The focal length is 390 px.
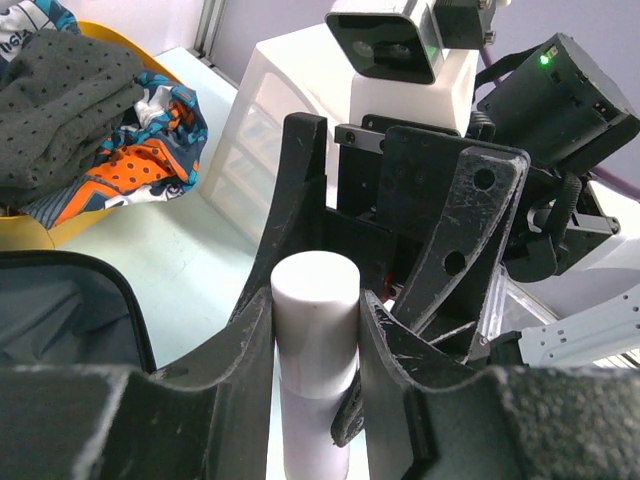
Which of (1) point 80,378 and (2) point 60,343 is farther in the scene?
(2) point 60,343

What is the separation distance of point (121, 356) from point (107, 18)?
485 millimetres

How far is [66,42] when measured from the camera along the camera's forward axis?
423 millimetres

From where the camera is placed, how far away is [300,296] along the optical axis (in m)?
0.120

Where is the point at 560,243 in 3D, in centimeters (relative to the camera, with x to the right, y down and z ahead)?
(15.9, 0.0, 26.0)

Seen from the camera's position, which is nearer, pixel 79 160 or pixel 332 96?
pixel 79 160

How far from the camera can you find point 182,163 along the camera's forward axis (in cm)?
44.3

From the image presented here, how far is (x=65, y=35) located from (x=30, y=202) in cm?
20.1

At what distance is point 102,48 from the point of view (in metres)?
0.422

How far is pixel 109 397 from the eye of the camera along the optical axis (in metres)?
0.033

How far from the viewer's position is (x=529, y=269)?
0.268 meters

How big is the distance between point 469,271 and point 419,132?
63 mm

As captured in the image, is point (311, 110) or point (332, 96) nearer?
point (311, 110)

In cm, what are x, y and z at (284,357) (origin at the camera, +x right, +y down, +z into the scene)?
(-0.8, 2.4, 8.0)

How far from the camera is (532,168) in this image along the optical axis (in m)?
0.224

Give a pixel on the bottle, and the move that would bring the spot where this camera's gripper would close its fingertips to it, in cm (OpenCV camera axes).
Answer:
(315, 340), offset (0.0, 0.5, -5.8)

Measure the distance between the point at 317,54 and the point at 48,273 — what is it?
15.64 inches

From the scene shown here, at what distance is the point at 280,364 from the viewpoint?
7.5cm

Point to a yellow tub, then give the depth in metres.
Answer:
(37, 228), 0.377 metres
